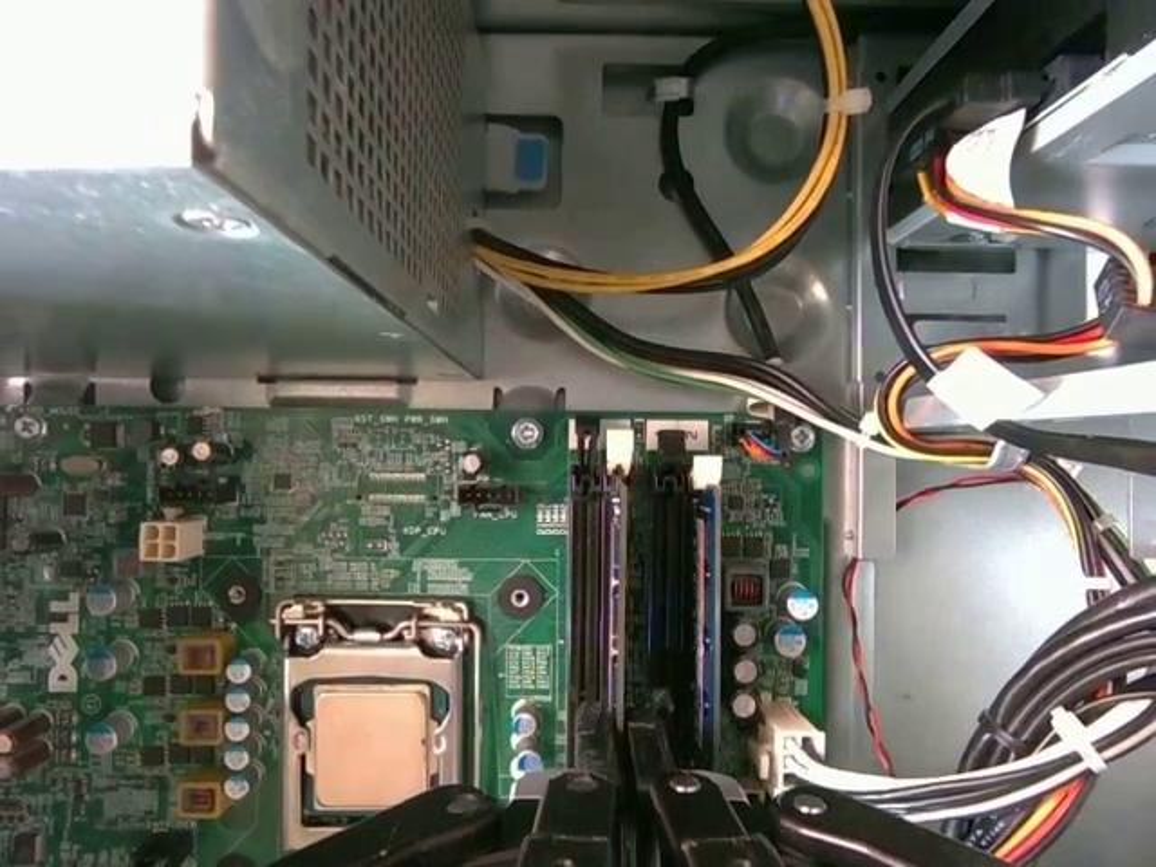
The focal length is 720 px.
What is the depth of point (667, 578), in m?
0.177
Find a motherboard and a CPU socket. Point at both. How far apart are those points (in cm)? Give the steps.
Motherboard: at (286, 622), depth ~ 18.5 cm
CPU socket: at (383, 705), depth ~ 18.2 cm
Difference across the image ~ 3.3 cm
Depth difference = 18.5 - 18.2 = 0.3 cm
Distance = sqrt(difference across the image**2 + depth difference**2) = sqrt(3.3**2 + 0.3**2) = 3.3 cm
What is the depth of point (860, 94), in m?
0.141
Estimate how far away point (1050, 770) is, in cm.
13.4
